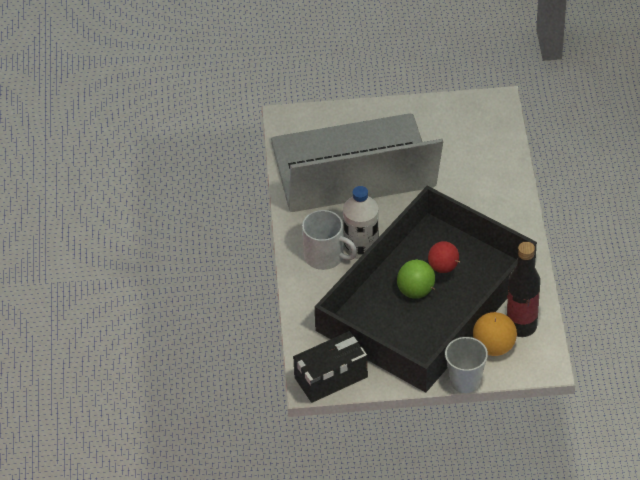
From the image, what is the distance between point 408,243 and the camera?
4.452m

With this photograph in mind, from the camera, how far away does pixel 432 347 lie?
4.280 metres

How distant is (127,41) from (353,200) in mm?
1759

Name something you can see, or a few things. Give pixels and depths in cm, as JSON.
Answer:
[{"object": "mug", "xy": [325, 240], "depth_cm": 435.0}, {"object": "cup", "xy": [466, 363], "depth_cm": 423.0}]

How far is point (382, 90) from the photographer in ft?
19.014

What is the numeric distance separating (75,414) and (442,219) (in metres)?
1.137

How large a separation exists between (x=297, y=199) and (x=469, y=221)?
347 mm

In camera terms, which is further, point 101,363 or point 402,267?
point 101,363

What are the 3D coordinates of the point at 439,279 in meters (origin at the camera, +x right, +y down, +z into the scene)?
(0.235, 0.078, 4.389)

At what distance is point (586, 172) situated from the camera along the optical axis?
5589 millimetres

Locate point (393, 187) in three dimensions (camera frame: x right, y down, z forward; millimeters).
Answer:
(149, -106, 4511)

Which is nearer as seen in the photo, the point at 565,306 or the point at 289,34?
the point at 565,306

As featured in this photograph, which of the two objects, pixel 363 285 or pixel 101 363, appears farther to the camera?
pixel 101 363

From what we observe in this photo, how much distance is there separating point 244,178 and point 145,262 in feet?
1.176

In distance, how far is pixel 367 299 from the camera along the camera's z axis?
171.70 inches

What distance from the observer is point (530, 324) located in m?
4.269

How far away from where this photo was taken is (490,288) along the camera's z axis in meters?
4.370

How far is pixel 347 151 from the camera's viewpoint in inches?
181.36
